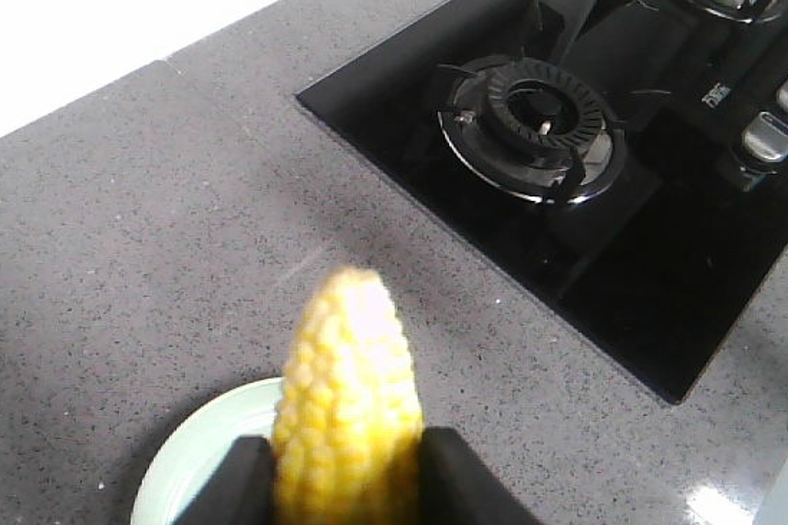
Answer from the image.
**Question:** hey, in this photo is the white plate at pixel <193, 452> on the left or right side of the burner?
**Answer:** left

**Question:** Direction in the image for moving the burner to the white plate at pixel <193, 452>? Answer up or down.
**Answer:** down

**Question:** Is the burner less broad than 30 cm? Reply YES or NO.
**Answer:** YES

